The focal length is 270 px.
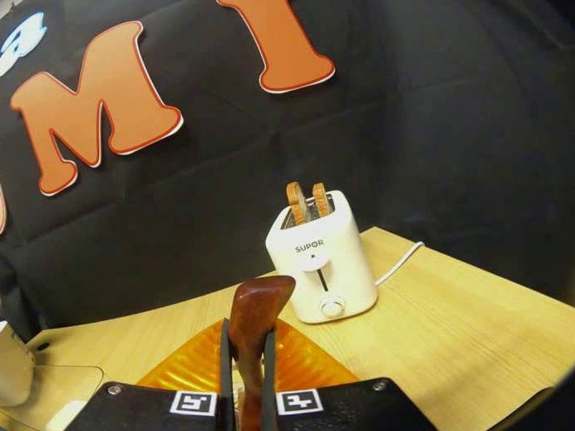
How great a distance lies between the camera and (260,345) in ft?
0.368

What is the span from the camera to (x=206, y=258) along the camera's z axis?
51.5cm

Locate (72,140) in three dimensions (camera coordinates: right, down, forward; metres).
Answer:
(-0.406, -0.162, 0.364)

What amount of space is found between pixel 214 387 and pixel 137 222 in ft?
1.537

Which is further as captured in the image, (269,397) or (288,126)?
(288,126)

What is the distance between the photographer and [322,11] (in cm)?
39.0

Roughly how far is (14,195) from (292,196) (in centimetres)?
62.1

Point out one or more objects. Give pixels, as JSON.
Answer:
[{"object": "tabletop", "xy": [455, 346]}]

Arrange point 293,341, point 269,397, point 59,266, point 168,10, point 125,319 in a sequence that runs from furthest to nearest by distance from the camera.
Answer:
point 125,319 → point 59,266 → point 168,10 → point 293,341 → point 269,397

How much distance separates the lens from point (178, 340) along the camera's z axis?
408 mm

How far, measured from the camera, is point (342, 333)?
32.4 centimetres

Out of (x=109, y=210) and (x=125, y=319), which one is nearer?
(x=109, y=210)

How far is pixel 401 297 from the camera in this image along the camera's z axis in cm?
35.0

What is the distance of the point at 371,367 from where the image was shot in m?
0.250

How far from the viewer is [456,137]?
44.8 cm

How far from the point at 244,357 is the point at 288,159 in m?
0.416

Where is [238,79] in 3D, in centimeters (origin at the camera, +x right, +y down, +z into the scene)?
(-7.8, -27.3, 40.7)

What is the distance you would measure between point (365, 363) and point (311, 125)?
438 millimetres
